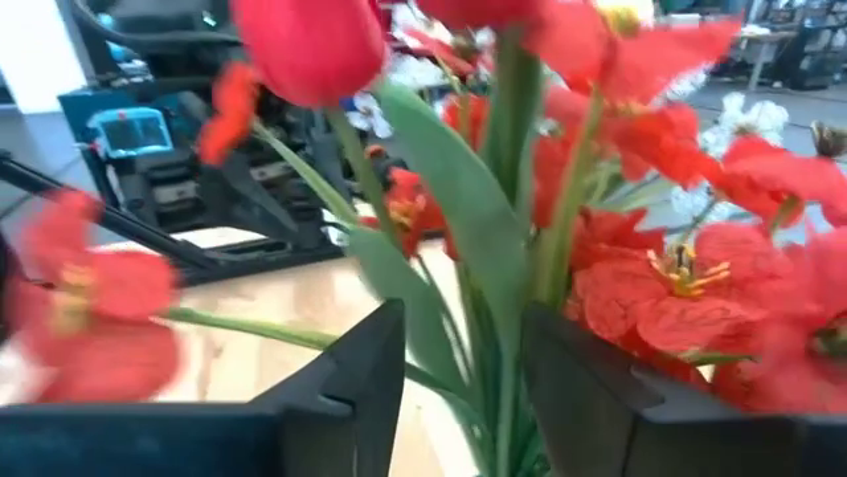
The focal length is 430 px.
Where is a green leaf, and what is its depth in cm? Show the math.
Position in the image: (442, 159)
Edge pixels: (447, 219), (501, 191)
Apparent span = √((501 - 447)² + (219 - 191)²) = 61 px
True span ≈ 1.5 cm
Depth = focal length · true span / apparent span = 430 · 1.5 / 61 = 10.6 cm
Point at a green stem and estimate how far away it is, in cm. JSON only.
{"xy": [557, 240], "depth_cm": 10.8}
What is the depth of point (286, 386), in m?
0.062
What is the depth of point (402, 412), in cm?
39.0
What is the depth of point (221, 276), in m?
0.591
